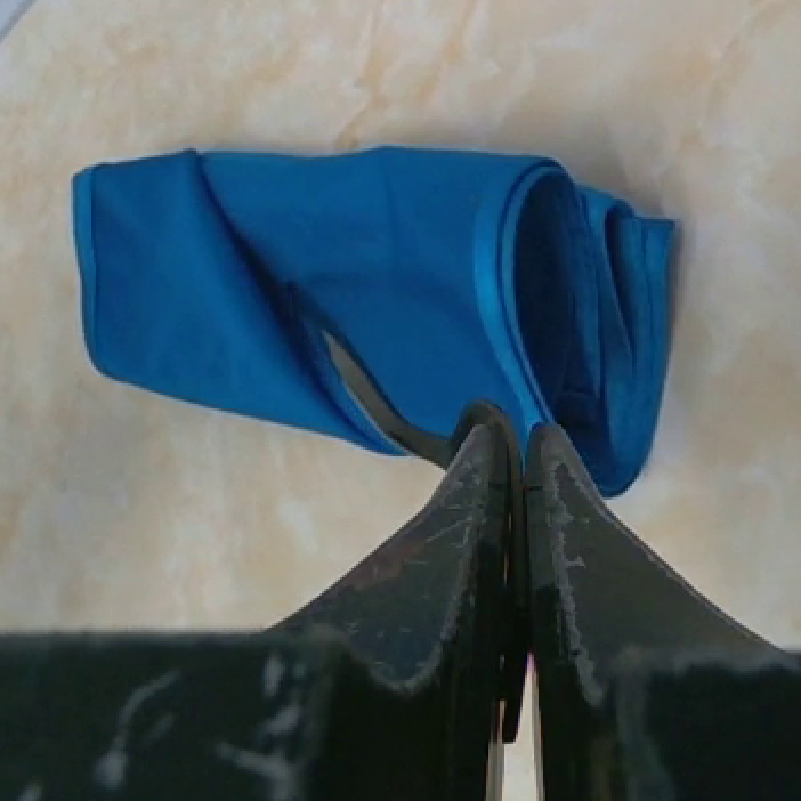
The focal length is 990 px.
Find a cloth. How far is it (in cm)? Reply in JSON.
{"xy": [208, 309], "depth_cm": 32.5}
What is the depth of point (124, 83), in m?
0.427
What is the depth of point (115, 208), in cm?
36.4
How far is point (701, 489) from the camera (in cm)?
23.1
